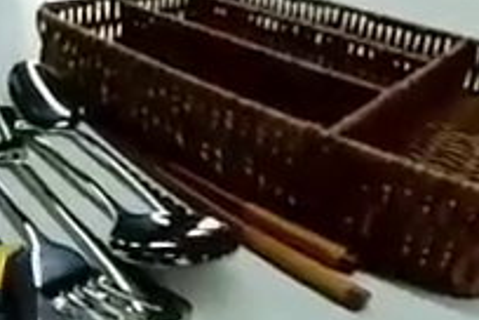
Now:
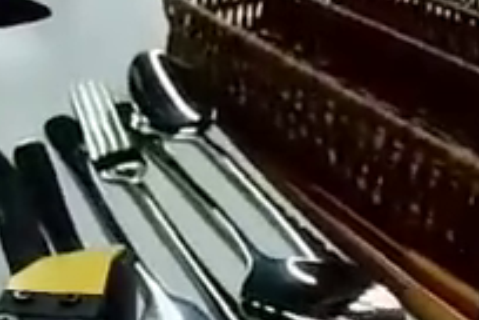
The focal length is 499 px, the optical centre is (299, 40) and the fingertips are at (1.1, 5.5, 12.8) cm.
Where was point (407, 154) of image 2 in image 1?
[239, 123]
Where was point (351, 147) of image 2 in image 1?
[195, 128]
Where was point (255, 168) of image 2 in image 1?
[118, 151]
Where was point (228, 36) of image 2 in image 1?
[93, 43]
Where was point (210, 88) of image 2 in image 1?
[77, 89]
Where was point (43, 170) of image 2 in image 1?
out of view
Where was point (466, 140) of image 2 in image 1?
[287, 108]
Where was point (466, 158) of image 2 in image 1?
[281, 118]
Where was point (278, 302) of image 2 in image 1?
[140, 240]
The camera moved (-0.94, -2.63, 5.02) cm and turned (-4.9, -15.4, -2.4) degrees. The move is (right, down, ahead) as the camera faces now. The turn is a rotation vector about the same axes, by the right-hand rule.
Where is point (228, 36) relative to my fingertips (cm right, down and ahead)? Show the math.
Match in image 1: (93, 43)
Lens distortion: significant, but it mostly cancels in the depth
With the camera's turn undone = (93, 43) rotated by (4.9, 15.4, 2.4) degrees = (238, -4)
Parallax in y = -4 - 36 = -40 px
Pixels from centre = -4 - 40 = -44 px
Depth = (focal length * move down - pixels from centre * move ahead) / parallax = (499 * (-2.63) - (-44) * 5.02) / (-40) = (-1312.37 - (-220.88)) / (-40) = -1091.49 / (-40) = 27.3 cm
Right of the camera = (x - centre x) * depth / focal length = (228 - 299) * 27.3 / 499 = -3.9 cm
Down from the camera = (y - centre y) * depth / focal length = (36 - 40) * 27.3 / 499 = -0.2 cm
From the fingertips = (right, down, depth) - fingertips = (-3.9, -0.2, 27.3) - (1.1, 5.5, 12.8) = (-5.0, -5.7, 14.5) cm
If I closed now, would that point be between the fingertips? no
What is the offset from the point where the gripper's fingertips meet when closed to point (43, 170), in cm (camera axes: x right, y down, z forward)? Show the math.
Match in image 1: out of view, so can't triangulate
Depth by eye: about 21.3 cm
Right of the camera: about -12.4 cm
Down from the camera: about 6.3 cm
From the fingertips = (right, down, depth) - fingertips = (-12.4, 6.3, 21.3) - (1.1, 5.5, 12.8) = (-13.5, 0.8, 8.5) cm
If I closed now, would that point be between the fingertips? no
